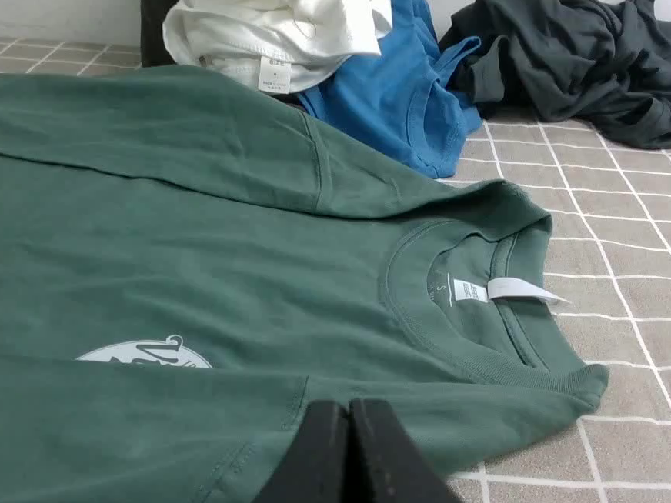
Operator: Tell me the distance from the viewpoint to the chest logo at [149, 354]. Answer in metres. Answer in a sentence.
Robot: From the viewpoint of this photo, the chest logo at [149, 354] is 0.330 m away.
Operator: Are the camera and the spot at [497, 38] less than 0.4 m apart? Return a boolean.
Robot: false
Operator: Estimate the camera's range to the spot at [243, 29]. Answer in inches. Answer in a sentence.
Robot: From the lens, the spot at [243, 29] is about 19.8 in away.
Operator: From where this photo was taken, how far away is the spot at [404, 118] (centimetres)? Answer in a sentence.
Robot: The spot at [404, 118] appears at a camera distance of 51.8 cm.
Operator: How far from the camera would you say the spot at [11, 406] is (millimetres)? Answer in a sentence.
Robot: From where the picture was taken, the spot at [11, 406] is about 304 mm away.
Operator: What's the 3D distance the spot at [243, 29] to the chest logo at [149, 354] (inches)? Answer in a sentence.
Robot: The chest logo at [149, 354] lies at a distance from the spot at [243, 29] of about 10.7 in.
